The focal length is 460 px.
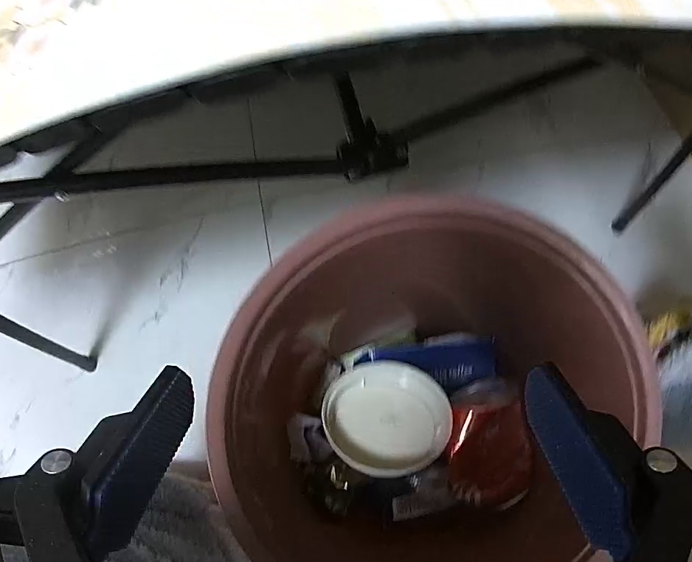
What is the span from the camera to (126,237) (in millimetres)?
642

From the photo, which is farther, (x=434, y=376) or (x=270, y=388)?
(x=434, y=376)

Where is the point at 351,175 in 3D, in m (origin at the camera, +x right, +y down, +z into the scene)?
(0.004, -0.074, 0.313)

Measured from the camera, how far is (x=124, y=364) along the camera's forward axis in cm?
57.7

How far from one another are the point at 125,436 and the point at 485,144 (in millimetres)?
706

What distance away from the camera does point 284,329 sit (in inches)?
11.03

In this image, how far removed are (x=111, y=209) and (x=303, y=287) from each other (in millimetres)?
540

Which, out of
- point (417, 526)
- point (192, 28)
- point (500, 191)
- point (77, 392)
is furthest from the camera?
point (500, 191)

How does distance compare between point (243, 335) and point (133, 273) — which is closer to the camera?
point (243, 335)

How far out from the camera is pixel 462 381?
361 millimetres

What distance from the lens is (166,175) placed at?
0.839 feet

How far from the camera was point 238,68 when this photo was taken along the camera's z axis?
0.112 metres

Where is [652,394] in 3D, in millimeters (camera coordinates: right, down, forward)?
(180, 72, 220)

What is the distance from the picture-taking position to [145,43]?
11.3 cm

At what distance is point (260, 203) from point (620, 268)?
0.560 meters

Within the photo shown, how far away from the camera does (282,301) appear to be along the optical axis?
0.848ft

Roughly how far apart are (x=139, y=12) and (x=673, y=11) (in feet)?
0.653

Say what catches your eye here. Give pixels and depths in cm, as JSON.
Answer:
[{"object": "white round lid", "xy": [387, 420], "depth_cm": 30.4}, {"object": "pink bin", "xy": [434, 401], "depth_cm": 31.1}, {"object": "crushed red can", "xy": [489, 445], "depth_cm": 33.0}, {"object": "dark blue packet", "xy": [452, 361], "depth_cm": 36.8}]
